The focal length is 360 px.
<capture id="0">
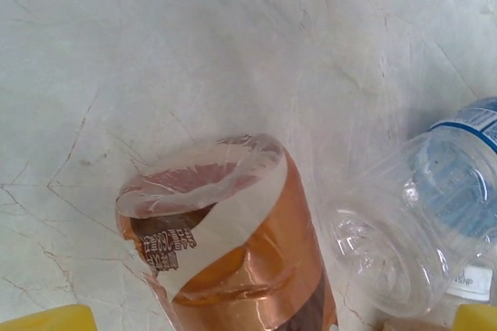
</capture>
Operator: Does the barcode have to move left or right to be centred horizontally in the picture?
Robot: Left
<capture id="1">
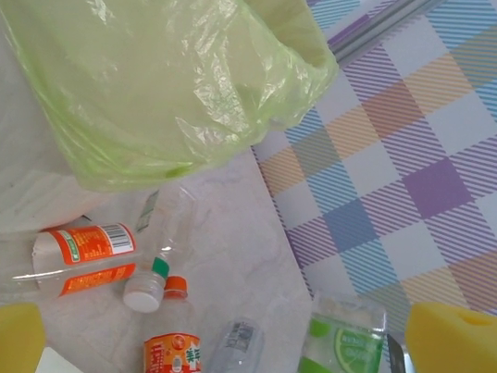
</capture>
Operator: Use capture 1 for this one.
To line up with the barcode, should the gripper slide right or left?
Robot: Left
